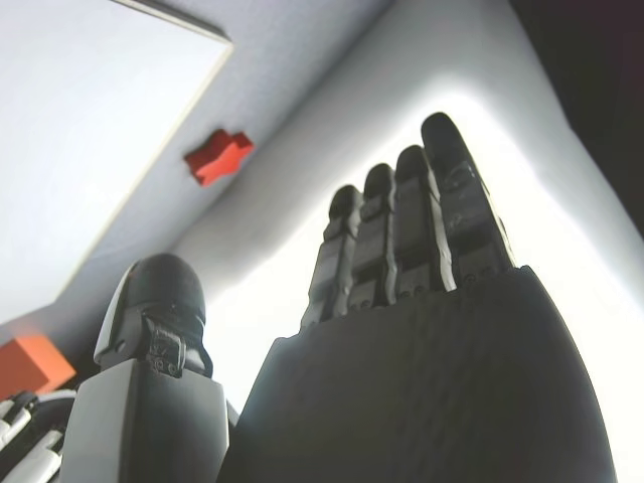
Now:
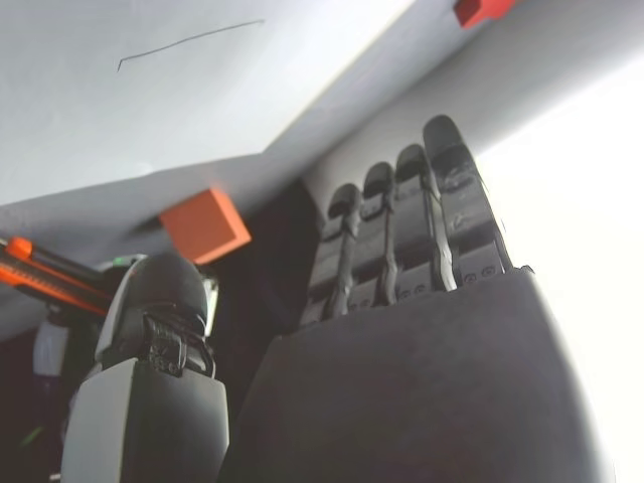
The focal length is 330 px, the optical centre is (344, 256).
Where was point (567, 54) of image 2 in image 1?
[303, 183]
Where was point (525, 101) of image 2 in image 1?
[288, 216]
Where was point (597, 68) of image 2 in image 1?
[324, 191]
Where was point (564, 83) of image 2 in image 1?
[308, 202]
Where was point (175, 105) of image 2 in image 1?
out of view
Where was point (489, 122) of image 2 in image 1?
[270, 232]
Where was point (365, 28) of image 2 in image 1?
[96, 216]
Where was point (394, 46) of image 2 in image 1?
[151, 205]
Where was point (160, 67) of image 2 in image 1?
out of view
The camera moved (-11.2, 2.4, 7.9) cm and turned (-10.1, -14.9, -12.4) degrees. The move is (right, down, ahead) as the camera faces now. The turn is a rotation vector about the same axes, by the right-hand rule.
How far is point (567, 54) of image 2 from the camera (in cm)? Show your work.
Same point in image 1: (303, 183)
Lens distortion: small
With the camera's turn undone = (303, 183) rotated by (10.1, 14.9, 12.4) degrees = (413, 120)
Disparity in x = 413 - 567 = -154 px
Pixels from centre = 413 - 344 = 69 px
Depth = (focal length * move right - pixels from centre * move ahead) / disparity = (330 * (-11.2) - 69 * 7.9) / (-154) = (-3696 - 545.1) / (-154) = -4241.1 / (-154) = 27.5 cm
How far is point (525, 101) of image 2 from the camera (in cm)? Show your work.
Same point in image 1: (288, 216)
Lens distortion: small
With the camera's turn undone = (288, 216) rotated by (10.1, 14.9, 12.4) degrees = (390, 153)
Disparity in x = 390 - 525 = -135 px
Pixels from centre = 390 - 344 = 46 px
Depth = (focal length * move right - pixels from centre * move ahead) / disparity = (330 * (-11.2) - 46 * 7.9) / (-135) = (-3696 - 363.4) / (-135) = -4059.4 / (-135) = 30.1 cm
